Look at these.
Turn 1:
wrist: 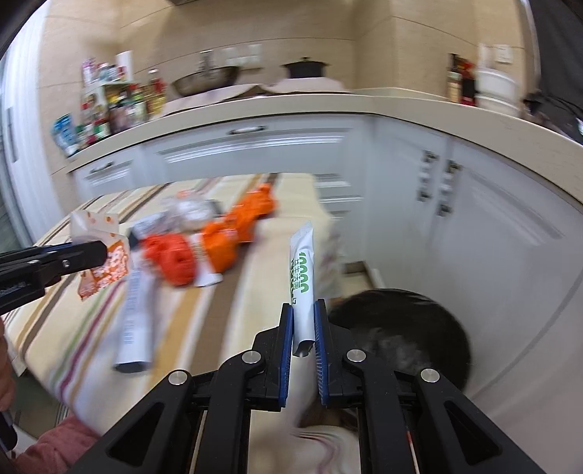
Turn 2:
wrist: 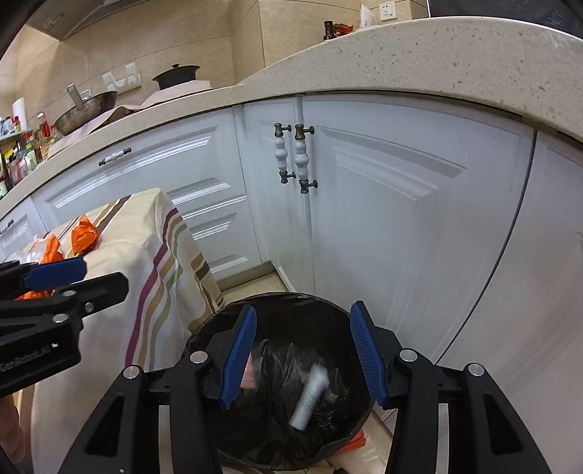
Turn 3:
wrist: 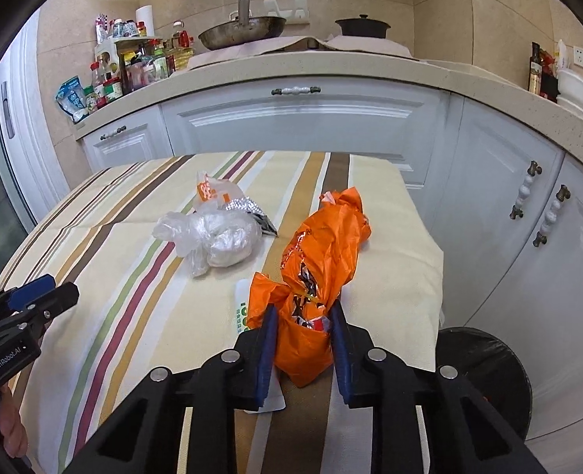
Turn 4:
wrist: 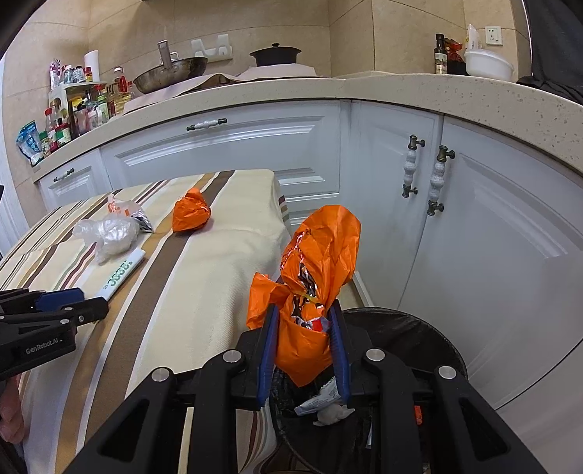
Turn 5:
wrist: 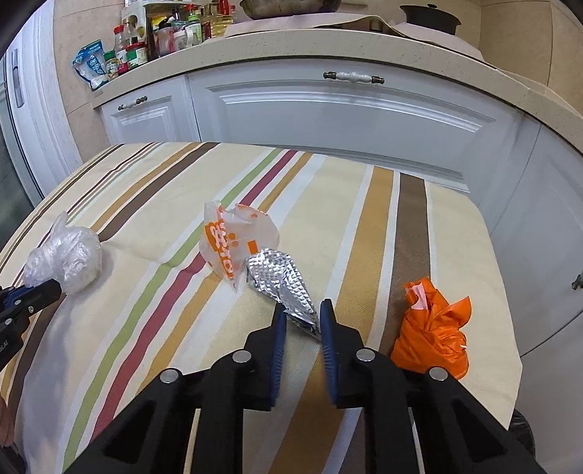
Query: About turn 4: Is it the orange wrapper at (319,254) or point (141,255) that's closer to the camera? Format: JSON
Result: {"answer": "orange wrapper at (319,254)"}
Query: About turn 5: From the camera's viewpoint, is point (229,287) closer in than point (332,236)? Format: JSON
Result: {"answer": true}
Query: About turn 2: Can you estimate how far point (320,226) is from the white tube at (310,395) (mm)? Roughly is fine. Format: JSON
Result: {"answer_mm": 291}
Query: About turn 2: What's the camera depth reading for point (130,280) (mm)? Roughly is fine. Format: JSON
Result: {"answer_mm": 213}
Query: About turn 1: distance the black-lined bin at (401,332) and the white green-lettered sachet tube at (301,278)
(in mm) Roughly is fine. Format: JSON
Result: {"answer_mm": 403}
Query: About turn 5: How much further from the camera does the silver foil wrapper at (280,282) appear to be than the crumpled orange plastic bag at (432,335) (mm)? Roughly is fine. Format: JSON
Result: {"answer_mm": 52}
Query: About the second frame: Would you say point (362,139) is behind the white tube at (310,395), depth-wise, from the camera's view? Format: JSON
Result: {"answer": false}
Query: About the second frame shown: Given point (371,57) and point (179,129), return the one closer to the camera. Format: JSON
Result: {"answer": "point (371,57)"}
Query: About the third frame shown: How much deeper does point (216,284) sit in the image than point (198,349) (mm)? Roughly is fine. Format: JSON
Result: {"answer_mm": 42}
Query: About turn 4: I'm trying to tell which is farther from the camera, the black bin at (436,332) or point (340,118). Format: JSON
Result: {"answer": "point (340,118)"}
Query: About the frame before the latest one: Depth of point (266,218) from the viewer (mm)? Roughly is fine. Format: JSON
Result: {"answer_mm": 266}
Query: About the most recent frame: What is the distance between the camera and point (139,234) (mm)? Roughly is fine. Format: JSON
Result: {"answer_mm": 197}
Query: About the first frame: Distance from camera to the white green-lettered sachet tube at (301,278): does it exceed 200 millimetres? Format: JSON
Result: {"answer": false}
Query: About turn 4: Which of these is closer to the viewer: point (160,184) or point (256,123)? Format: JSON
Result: {"answer": "point (160,184)"}
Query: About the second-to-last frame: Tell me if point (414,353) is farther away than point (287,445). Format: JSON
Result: {"answer": true}
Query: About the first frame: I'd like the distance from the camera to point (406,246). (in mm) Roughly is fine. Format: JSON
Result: {"answer_mm": 624}
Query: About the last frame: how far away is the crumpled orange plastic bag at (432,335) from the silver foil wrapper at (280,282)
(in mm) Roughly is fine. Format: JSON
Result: {"answer_mm": 88}
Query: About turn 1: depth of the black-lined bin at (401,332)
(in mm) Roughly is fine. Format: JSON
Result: {"answer_mm": 421}
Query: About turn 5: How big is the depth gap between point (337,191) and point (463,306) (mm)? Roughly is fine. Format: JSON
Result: {"answer_mm": 137}
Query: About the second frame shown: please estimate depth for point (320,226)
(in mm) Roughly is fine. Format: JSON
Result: {"answer_mm": 435}
